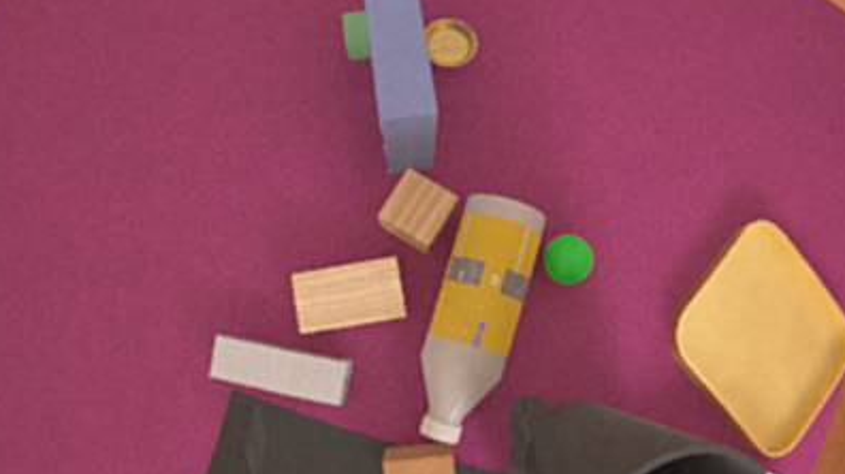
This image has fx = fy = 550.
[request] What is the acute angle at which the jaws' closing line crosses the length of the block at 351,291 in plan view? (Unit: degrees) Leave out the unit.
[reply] 8
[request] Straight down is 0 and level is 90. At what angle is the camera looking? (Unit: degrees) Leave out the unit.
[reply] 9
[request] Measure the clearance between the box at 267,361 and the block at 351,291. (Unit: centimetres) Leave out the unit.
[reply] 1.6
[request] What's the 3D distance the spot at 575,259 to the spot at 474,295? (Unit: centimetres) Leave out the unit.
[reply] 9.0
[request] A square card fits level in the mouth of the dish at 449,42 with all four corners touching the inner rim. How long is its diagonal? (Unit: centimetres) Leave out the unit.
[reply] 4.8
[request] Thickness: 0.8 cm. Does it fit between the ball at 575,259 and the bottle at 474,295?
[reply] Yes
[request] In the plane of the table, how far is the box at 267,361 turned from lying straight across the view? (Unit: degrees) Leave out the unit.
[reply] 10
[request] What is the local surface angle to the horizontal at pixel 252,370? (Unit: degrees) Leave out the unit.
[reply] 0
